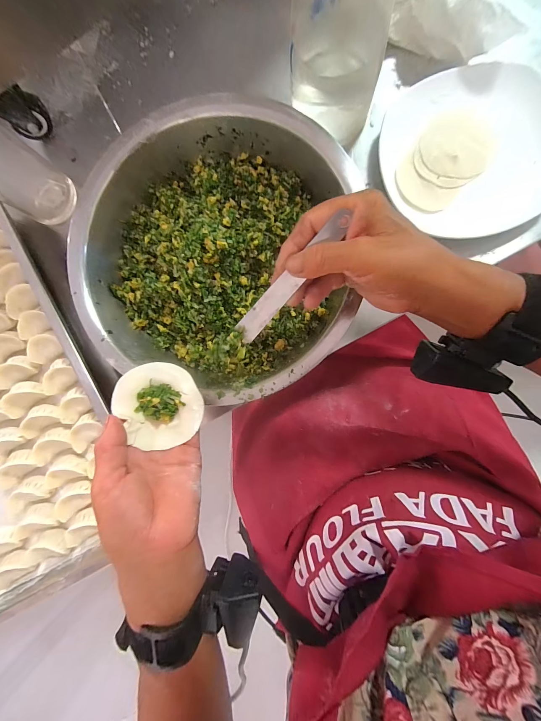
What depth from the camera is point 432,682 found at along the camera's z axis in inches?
6.43

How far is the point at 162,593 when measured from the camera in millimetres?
188

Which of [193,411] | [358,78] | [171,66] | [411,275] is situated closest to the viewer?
[411,275]

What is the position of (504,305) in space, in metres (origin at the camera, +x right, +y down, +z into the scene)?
(0.145, -0.034, 0.174)

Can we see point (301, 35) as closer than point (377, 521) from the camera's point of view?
No

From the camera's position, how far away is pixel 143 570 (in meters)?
0.18

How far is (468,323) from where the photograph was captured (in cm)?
18.9

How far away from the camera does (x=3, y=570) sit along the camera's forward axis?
0.34 meters

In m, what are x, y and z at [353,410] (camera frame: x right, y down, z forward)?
(0.118, 0.071, 0.397)

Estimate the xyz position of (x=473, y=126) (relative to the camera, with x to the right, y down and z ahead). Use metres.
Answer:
(0.218, -0.251, 0.300)

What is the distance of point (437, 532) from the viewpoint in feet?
0.77

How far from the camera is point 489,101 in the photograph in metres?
0.30

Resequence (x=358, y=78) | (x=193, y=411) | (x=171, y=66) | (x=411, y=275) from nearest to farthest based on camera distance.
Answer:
1. (x=411, y=275)
2. (x=193, y=411)
3. (x=358, y=78)
4. (x=171, y=66)

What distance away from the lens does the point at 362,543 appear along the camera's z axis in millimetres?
242

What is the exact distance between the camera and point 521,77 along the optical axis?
0.30m

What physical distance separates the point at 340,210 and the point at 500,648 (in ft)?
0.92

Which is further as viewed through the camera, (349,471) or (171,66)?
(171,66)

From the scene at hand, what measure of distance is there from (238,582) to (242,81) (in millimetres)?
519

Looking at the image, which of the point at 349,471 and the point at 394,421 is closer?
the point at 349,471

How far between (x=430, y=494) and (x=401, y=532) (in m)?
0.06

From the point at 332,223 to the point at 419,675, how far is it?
0.29 metres

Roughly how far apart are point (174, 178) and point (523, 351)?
36.3 centimetres

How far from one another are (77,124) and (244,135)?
0.26 metres
